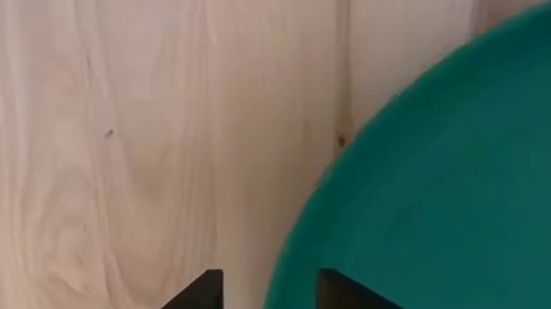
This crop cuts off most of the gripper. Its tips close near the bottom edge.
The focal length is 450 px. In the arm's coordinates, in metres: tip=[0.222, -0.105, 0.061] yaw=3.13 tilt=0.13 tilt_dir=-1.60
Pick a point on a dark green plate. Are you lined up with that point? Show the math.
Dark green plate: at (484, 209)
Spot straight below the gripper: (250, 222)
Offset right in the image ≈ 0.096 m
Offset up in the image ≈ 0.006 m
Image right, in the arm's axes = (cos(yaw), sin(yaw)) = (cos(3.13), sin(3.13)) = (-1.000, 0.012)
Image up, in the arm's axes = (-sin(yaw), cos(yaw)) = (-0.012, -1.000)
Move = offset right × image right + offset up × image up = 0.096 × (-1.000, 0.012) + 0.006 × (-0.012, -1.000) = (-0.096, -0.005) m
Goal = tip + move = (0.222, -0.105) + (-0.096, -0.005) = (0.126, -0.110) m
Distance to move = √((-0.096)² + (-0.005)²) = 0.096 m
Lined up (within 0.02 m)? 0.096 ≥ 0.02, so no
